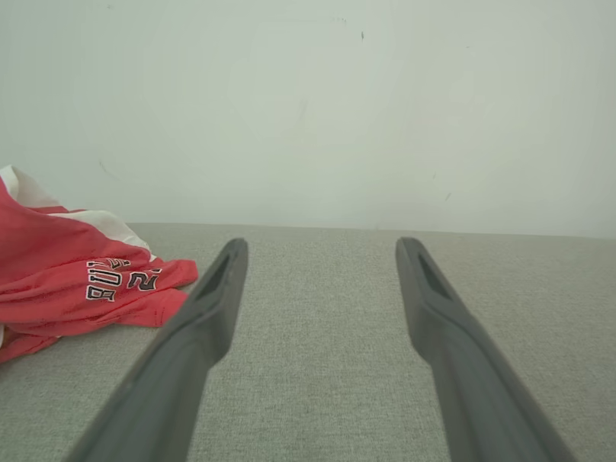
What's the z-distance of the garment from the camera? Answer in a sentence. Don't guess: give missing if it isn't shown.
Looking through the camera, the garment is about 24.1 centimetres away.
Checking: how far is pixel column 476, row 415 from my camera right now? Answer in a sentence.
Pixel column 476, row 415 appears at a camera distance of 6.1 centimetres.
